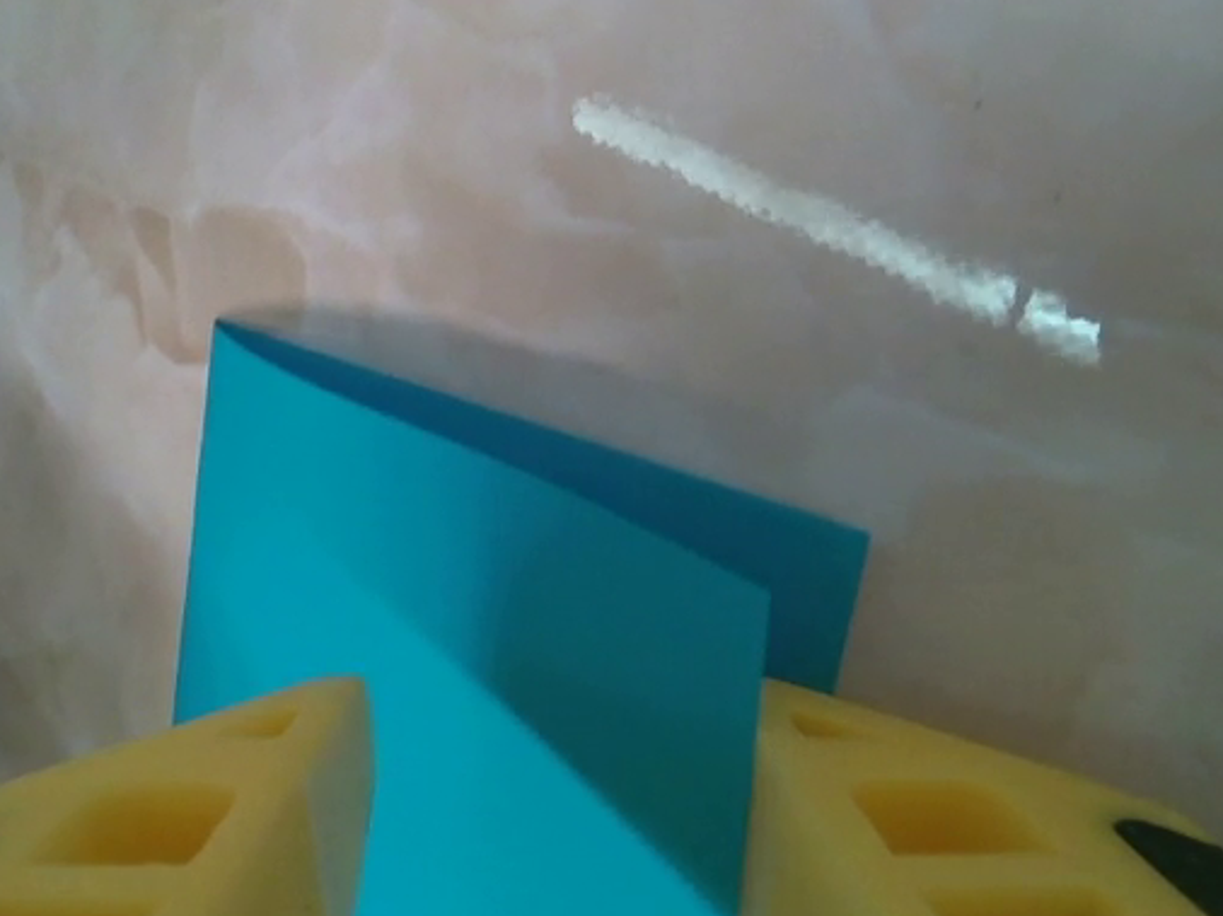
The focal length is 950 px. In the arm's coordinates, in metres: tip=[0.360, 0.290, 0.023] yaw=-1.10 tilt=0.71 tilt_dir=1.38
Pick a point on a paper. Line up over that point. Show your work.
Paper: pixel (445, 547)
Spot straight below the gripper: (592, 693)
Gap right in the image ≈ -0.020 m
Gap up in the image ≈ 0.013 m
Image right, in the arm's axes = (cos(yaw), sin(yaw)) = (cos(-1.10), sin(-1.10)) = (0.454, -0.891)
Image up, in the arm's axes = (-sin(yaw), cos(yaw)) = (0.891, 0.454)
Move = gap right × image right + gap up × image up = -0.020 × (0.454, -0.891) + 0.013 × (0.891, 0.454) = (0.003, 0.024) m
Target = tip + move = (0.360, 0.290) + (0.003, 0.024) = (0.363, 0.314) m
Length of the move = √(0.003² + 0.024²) = 0.024 m
Lined up already (within 0.02 m)? 0.024 ≥ 0.02, so no
